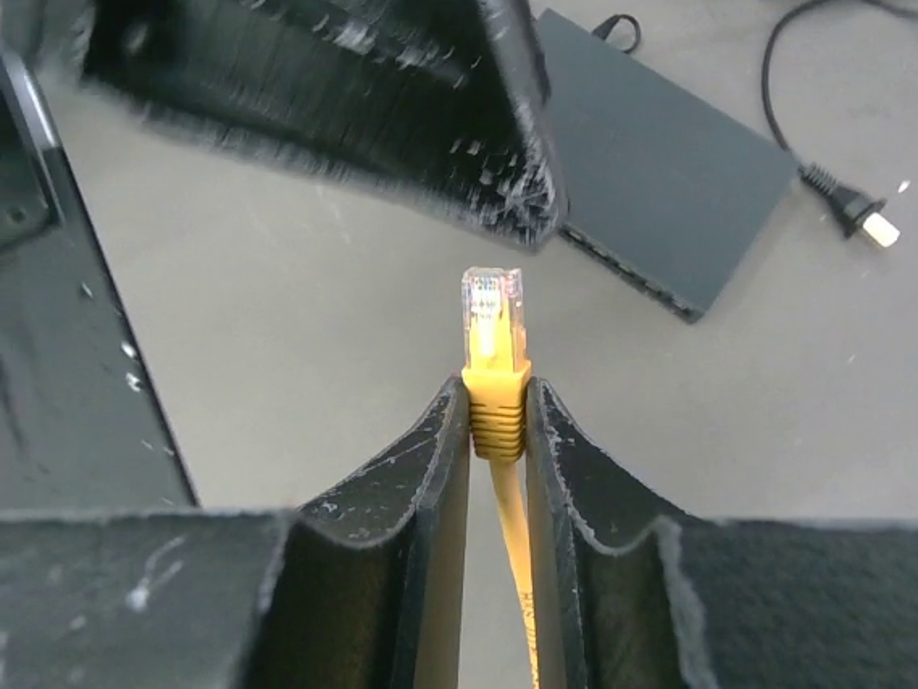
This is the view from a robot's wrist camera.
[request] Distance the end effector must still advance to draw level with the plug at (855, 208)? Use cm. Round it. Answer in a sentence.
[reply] In the gripper's forward direction, the gap from the tips to the plug at (855, 208) measures 16 centimetres.
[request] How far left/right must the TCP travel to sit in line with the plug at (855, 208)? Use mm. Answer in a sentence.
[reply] The side offset from the fingertips to the plug at (855, 208) works out to 178 millimetres right.
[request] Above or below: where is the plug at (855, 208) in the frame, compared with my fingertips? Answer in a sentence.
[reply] The plug at (855, 208) appears above the fingertips in the frame.
